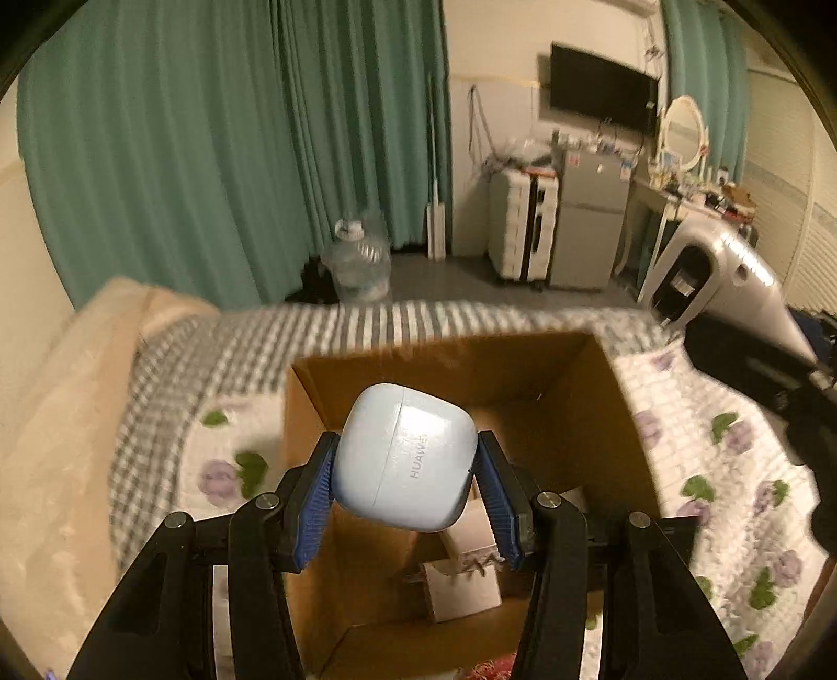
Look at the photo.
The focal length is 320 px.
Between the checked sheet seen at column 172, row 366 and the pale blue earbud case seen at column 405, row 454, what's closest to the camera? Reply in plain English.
Looking at the checked sheet seen at column 172, row 366 and the pale blue earbud case seen at column 405, row 454, the camera sits closer to the pale blue earbud case.
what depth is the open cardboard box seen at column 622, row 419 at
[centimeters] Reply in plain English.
The open cardboard box seen at column 622, row 419 is at a depth of 17.7 cm.
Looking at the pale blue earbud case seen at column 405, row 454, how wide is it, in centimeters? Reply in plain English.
The pale blue earbud case seen at column 405, row 454 has a width of 4.5 cm.
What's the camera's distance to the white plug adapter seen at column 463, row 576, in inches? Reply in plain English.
In camera coordinates, the white plug adapter seen at column 463, row 576 has a depth of 7.1 in.
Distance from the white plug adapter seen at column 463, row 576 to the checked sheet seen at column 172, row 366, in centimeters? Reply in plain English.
The straight-line distance between the checked sheet seen at column 172, row 366 and the white plug adapter seen at column 463, row 576 is 42.7 cm.
